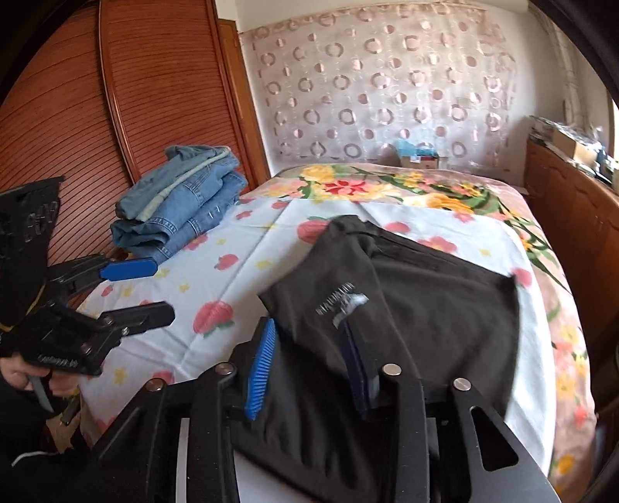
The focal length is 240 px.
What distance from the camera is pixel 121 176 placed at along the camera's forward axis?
677 millimetres

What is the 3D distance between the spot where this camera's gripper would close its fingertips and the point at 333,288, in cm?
11.3

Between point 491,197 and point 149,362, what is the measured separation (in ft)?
4.572

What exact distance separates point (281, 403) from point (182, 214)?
0.328m

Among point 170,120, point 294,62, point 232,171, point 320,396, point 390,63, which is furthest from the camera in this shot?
point 294,62

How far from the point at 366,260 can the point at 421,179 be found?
1153 millimetres

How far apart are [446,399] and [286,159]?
2.492m

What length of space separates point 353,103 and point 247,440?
2.163 metres

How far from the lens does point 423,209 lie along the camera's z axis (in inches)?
15.92

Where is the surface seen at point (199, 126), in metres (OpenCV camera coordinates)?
(-0.525, -0.666, 0.951)

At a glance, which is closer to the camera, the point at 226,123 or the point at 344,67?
the point at 226,123

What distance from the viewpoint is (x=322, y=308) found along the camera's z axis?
0.723ft

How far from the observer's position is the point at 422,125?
5.155 feet

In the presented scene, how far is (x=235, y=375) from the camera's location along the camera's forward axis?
73 mm

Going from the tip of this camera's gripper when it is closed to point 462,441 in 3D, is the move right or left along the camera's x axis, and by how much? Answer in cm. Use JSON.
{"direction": "right", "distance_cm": 4.0}

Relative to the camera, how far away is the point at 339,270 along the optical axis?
10.14 inches

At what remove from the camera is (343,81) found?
5.146 ft

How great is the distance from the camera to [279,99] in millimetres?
1862

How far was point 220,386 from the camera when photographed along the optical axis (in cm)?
6.5

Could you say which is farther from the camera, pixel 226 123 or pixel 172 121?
pixel 226 123

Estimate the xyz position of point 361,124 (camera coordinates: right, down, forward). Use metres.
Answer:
(0.448, -1.181, 1.775)

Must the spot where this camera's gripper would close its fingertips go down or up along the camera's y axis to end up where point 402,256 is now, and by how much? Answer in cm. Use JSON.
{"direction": "up", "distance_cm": 4.7}

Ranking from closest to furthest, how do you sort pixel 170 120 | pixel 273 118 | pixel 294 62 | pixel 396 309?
pixel 396 309 → pixel 170 120 → pixel 294 62 → pixel 273 118

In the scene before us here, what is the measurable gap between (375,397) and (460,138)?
6.968 ft

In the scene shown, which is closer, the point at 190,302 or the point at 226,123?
the point at 190,302

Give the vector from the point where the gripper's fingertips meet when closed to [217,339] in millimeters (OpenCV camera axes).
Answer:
(-100, 44, 115)

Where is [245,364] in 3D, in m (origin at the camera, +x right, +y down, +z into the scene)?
(-0.022, 0.035, 0.079)
